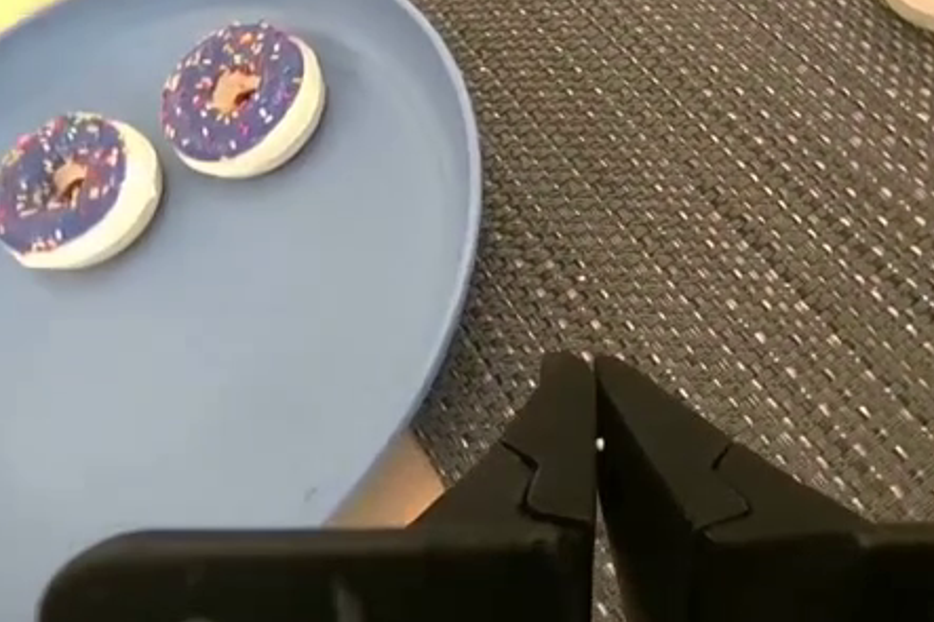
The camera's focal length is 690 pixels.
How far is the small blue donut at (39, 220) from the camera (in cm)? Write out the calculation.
Real size ≈ 4.4 cm
Edge pixels: (0, 238), (113, 125)
Apparent size = √((113 - 0)² + (238 - 125)²) = 160 px
Distance from the camera = focal length × real size / apparent size = 690 × 4.4 / 160 = 19.0 cm
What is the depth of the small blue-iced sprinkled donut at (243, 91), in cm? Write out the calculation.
Real size ≈ 4.7 cm
Edge pixels: (184, 161), (302, 43)
Apparent size = √((302 - 184)² + (161 - 43)²) = 167 px
Distance from the camera = focal length × real size / apparent size = 690 × 4.7 / 167 = 19.4 cm
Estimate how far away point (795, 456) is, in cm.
14.4
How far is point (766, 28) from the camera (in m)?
0.20
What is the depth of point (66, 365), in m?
0.18
